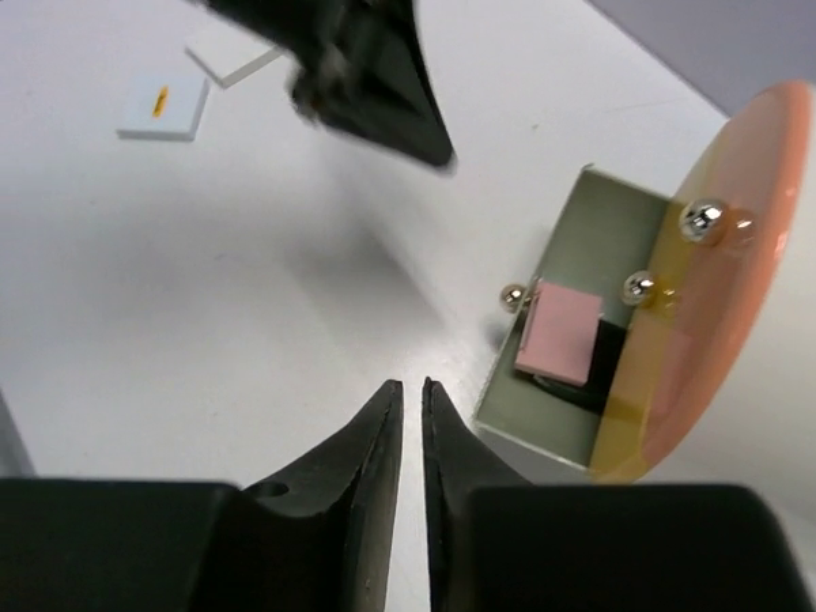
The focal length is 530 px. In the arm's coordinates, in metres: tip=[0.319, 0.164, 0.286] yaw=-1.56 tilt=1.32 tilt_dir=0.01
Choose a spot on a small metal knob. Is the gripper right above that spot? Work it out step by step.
Small metal knob: at (702, 218)
Going straight down, the gripper lands at: (422, 508)
Gap right in the picture ≈ 0.127 m
Gap up in the picture ≈ 0.103 m
Picture right, in the arm's axes = (cos(yaw), sin(yaw)) = (cos(-1.56), sin(-1.56)) = (0.011, -1.000)
Picture up, in the arm's axes = (-sin(yaw), cos(yaw)) = (1.000, 0.011)
Move = gap right · picture right + gap up · picture up = 0.127 · (0.011, -1.000) + 0.103 · (1.000, 0.011) = (0.104, -0.126) m
Goal = tip + move = (0.319, 0.164) + (0.104, -0.126) = (0.423, 0.038) m
Distance to move = √(0.104² + (-0.126)²) = 0.163 m
Lined up (within 0.02 m)? 0.163 ≥ 0.02, so no
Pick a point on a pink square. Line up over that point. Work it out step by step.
Pink square: at (558, 343)
Going straight down, the gripper lands at: (422, 508)
Gap right in the picture ≈ 0.097 m
Gap up in the picture ≈ 0.109 m
Picture right, in the arm's axes = (cos(yaw), sin(yaw)) = (cos(-1.56), sin(-1.56)) = (0.011, -1.000)
Picture up, in the arm's axes = (-sin(yaw), cos(yaw)) = (1.000, 0.011)
Move = gap right · picture right + gap up · picture up = 0.097 · (0.011, -1.000) + 0.109 · (1.000, 0.011) = (0.110, -0.096) m
Goal = tip + move = (0.319, 0.164) + (0.110, -0.096) = (0.429, 0.068) m
Distance to move = √(0.110² + (-0.096)²) = 0.146 m
Lined up before the move (within 0.02 m)? 0.146 ≥ 0.02, so no
